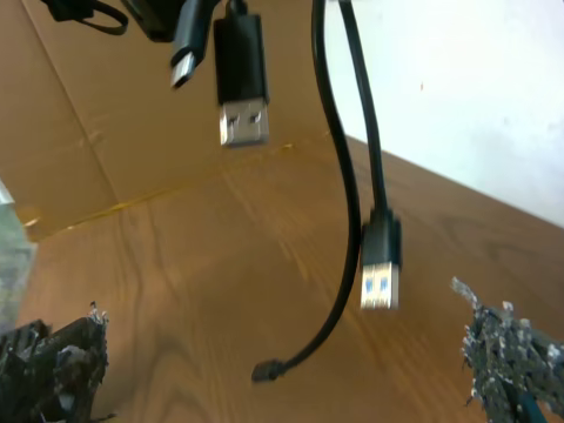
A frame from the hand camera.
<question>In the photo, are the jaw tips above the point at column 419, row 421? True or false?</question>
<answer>True</answer>
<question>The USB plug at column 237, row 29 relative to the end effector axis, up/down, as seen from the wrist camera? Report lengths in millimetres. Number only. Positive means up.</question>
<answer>73</answer>
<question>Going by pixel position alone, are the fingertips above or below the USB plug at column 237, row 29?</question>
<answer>Below</answer>
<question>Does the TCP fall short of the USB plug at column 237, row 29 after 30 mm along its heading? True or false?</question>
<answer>True</answer>
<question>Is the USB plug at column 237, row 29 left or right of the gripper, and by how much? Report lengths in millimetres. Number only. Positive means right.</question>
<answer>-11</answer>
